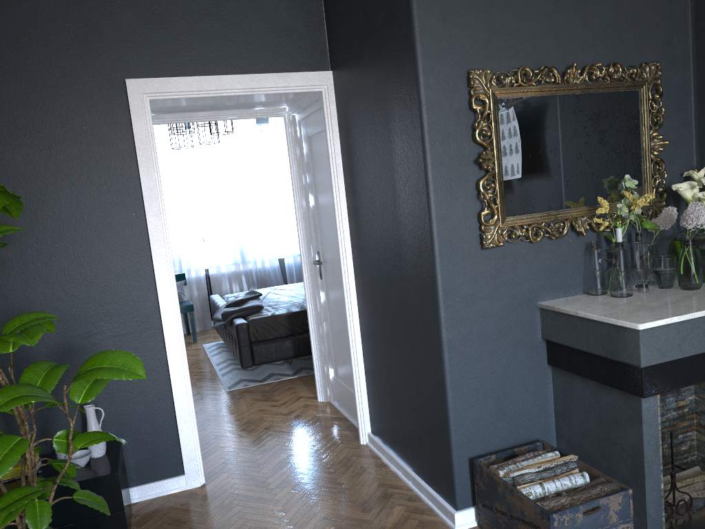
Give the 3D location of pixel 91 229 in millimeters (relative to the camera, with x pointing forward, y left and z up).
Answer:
(3226, 1377, 239)

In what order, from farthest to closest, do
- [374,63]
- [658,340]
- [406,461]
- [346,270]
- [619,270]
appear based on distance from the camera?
[346,270]
[406,461]
[374,63]
[619,270]
[658,340]

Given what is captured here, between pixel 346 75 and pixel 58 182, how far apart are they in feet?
5.31

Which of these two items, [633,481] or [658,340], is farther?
[633,481]

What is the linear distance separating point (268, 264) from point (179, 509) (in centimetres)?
509

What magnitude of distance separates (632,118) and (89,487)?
308 cm

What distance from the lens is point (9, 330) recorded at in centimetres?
221

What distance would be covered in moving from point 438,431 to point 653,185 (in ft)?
5.17

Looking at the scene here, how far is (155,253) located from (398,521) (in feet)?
6.13

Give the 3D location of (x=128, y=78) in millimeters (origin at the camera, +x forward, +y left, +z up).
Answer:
(3220, 1182, 1034)

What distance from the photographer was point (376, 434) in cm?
373

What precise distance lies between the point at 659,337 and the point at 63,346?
2846mm

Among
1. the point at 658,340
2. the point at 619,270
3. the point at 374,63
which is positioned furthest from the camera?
the point at 374,63

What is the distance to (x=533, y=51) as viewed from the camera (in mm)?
2713

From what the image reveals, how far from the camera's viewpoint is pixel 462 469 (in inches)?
110

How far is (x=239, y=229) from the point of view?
26.1 feet

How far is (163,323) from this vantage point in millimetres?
3353

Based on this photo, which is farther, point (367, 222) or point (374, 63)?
point (367, 222)

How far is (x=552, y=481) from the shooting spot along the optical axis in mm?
2457

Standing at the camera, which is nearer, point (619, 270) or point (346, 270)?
point (619, 270)

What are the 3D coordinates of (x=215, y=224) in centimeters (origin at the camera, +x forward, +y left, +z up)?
(790, 177, 65)

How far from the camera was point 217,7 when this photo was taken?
3.34 meters

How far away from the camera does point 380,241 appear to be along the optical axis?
3.22 metres
